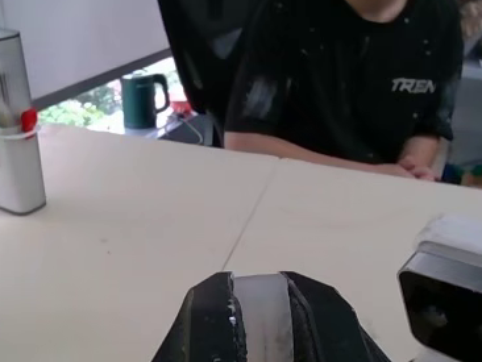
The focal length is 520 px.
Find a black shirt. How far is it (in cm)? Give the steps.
Location: (348, 59)
Edges: (246, 48), (459, 75)
Apparent size = sqrt((459 - 246)^2 + (75 - 48)^2) = 215 px
Actual size: about 40.3 cm
Distance = focal length * actual size / apparent size = 520 * 40.3 / 215 = 97.5 cm
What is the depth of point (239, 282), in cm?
9.2
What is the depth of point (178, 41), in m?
1.068
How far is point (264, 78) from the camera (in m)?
0.904
